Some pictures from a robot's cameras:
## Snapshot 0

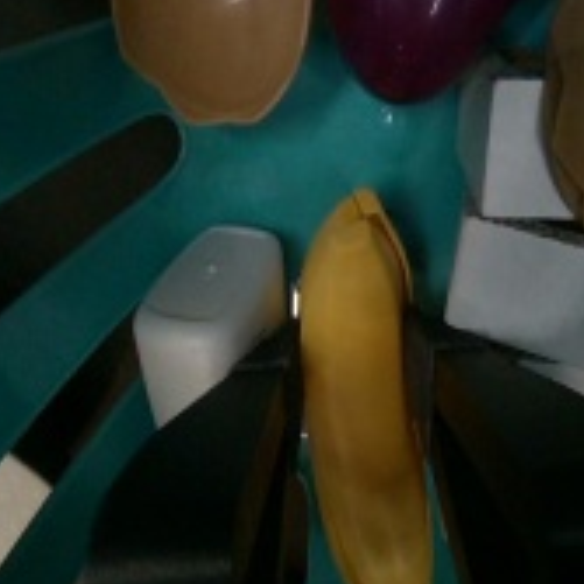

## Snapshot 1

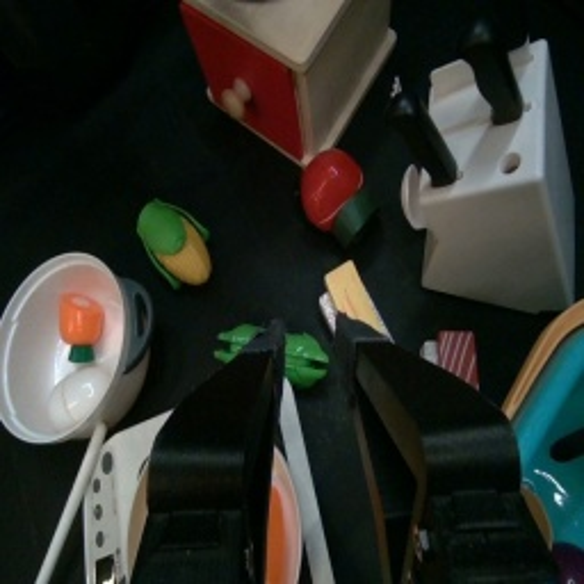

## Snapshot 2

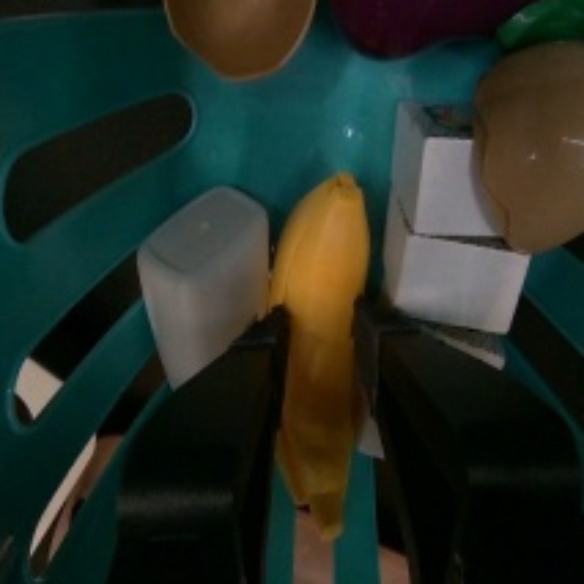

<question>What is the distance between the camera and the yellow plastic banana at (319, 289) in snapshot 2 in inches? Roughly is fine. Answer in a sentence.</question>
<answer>In camera coordinates, the yellow plastic banana at (319, 289) in snapshot 2 has a depth of 5 in.</answer>
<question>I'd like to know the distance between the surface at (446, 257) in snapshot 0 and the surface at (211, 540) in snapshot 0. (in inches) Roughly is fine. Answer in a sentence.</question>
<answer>The segment joining the surface at (446, 257) in snapshot 0 and the surface at (211, 540) in snapshot 0 has a length of 4 in.</answer>
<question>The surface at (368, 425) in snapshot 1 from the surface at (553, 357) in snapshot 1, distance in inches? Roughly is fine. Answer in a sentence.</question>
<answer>The surface at (368, 425) in snapshot 1 and the surface at (553, 357) in snapshot 1 are 4 in apart.</answer>
